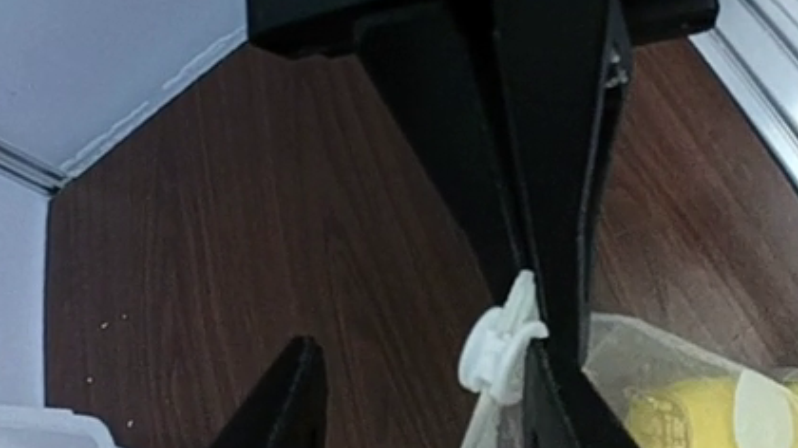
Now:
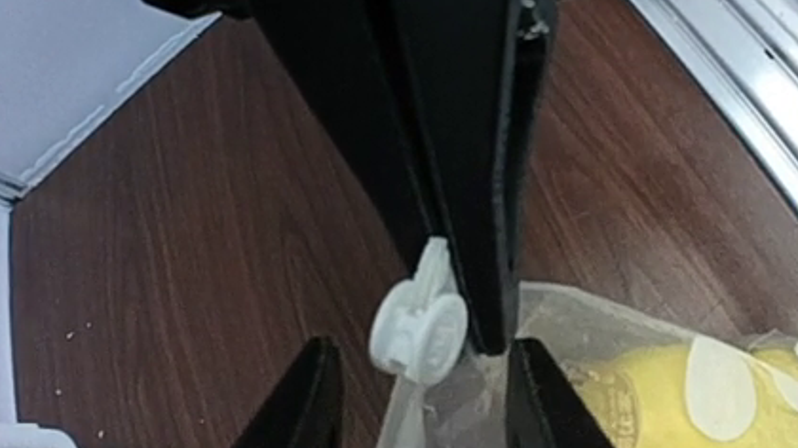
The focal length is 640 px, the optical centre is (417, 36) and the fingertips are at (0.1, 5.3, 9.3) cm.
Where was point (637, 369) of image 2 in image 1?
[691, 398]
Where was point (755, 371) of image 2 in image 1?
[793, 405]
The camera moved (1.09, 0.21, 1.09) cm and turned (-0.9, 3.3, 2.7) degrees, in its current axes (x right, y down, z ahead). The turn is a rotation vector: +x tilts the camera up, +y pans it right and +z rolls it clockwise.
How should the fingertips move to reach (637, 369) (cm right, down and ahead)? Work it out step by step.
Same point in image 1: (691, 398)
Lens distortion: too large to triangulate
Estimated depth: about 13.4 cm
Right of the camera: about 5.3 cm
Down from the camera: about 8.0 cm
From the fingertips = (right, down, depth) - fingertips = (5.3, 8.0, 13.4) - (0.1, 5.3, 9.3) = (5.2, 2.7, 4.1) cm
Would closing now pinch that exact spot? no
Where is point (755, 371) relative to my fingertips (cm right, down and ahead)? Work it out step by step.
Same point in image 1: (793, 405)
Lens distortion: too large to triangulate
Estimated depth: about 14.2 cm
Right of the camera: about 9.2 cm
Down from the camera: about 9.1 cm
From the fingertips = (right, down, depth) - fingertips = (9.2, 9.1, 14.2) - (0.1, 5.3, 9.3) = (9.1, 3.8, 4.9) cm
Would closing now pinch that exact spot? no
